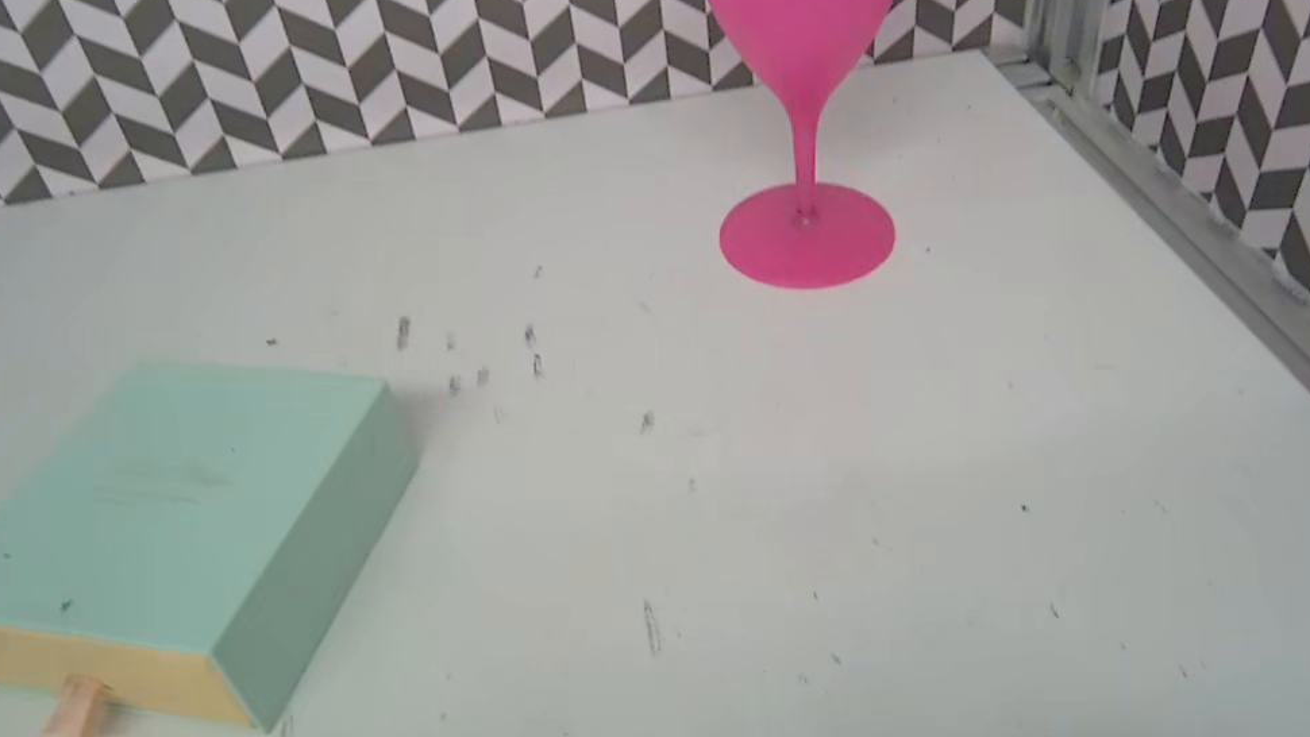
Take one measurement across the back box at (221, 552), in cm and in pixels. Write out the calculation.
True size ≈ 10.3 cm
Edge pixels: (48, 456), (335, 615)
Apparent size = √((335 − 48)² + (615 − 456)²) = 328 px
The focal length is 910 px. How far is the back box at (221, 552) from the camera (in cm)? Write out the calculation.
Distance from the camera = focal length × true size / apparent size = 910 × 10.3 / 328 = 28.6 cm
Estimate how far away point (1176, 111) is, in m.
0.486
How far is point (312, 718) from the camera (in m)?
0.251
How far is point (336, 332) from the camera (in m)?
0.392
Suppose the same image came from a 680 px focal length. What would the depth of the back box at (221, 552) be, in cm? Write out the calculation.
Distance from the camera = focal length × true size / apparent size = 680 × 10.3 / 328 = 21.4 cm
